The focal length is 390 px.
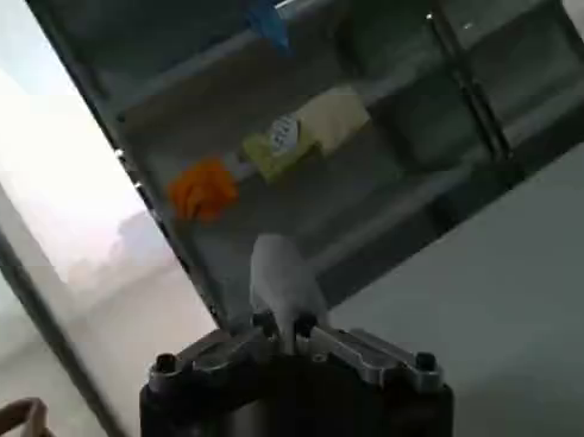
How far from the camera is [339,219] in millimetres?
1504

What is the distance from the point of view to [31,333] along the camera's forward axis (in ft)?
5.137

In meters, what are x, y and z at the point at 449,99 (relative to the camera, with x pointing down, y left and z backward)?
(-0.465, -0.607, -1.584)

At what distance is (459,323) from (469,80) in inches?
37.89

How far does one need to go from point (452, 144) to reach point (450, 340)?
4.255 ft

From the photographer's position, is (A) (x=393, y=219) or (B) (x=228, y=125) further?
(B) (x=228, y=125)

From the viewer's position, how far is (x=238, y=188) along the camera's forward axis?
1146 mm

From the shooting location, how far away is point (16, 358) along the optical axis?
61.25 inches

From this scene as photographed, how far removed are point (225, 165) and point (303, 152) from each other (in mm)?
237

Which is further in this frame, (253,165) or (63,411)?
(63,411)

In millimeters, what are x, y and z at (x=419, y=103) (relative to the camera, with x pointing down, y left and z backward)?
(-443, -487, -1563)

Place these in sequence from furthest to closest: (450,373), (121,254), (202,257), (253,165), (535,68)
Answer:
1. (535,68)
2. (121,254)
3. (202,257)
4. (253,165)
5. (450,373)

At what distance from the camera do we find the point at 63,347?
5.167ft

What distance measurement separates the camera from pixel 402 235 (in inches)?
63.68

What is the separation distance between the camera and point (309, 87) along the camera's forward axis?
1.605 m

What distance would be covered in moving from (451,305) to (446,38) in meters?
0.948

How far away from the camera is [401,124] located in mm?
1581

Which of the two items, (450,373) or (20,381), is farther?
(20,381)

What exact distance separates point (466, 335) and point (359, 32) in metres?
1.317

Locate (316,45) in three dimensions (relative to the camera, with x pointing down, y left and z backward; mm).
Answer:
(-700, -97, -1605)

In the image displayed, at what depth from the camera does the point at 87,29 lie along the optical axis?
1.421 metres

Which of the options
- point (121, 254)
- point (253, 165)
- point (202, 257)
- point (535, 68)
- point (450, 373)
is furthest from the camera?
point (535, 68)

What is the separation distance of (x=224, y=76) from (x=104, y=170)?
66.8 cm
